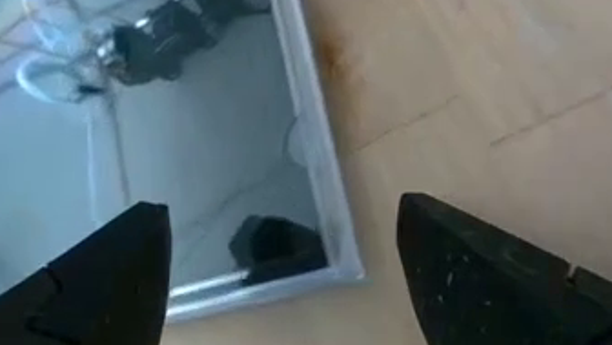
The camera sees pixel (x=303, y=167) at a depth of 4.7 in.
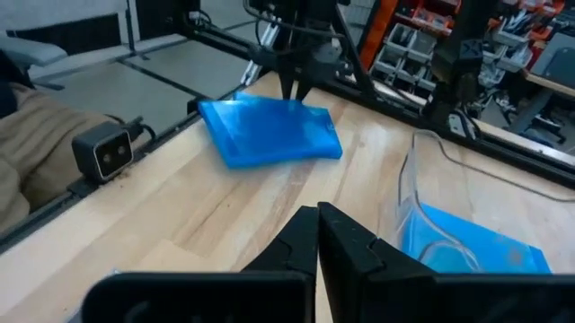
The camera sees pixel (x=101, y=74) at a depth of 80.2 in.
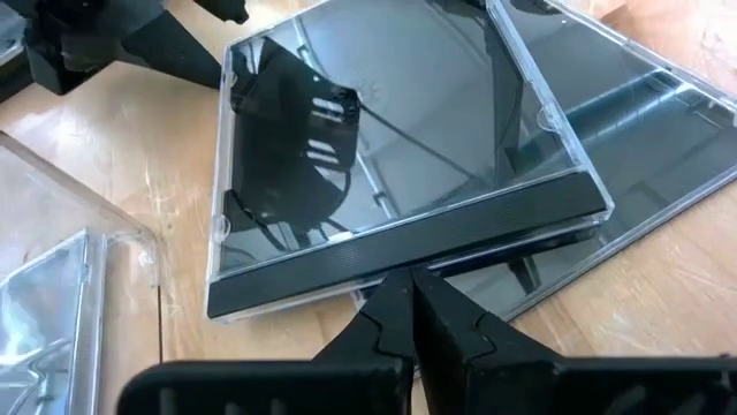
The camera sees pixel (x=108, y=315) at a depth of 6.5 in.
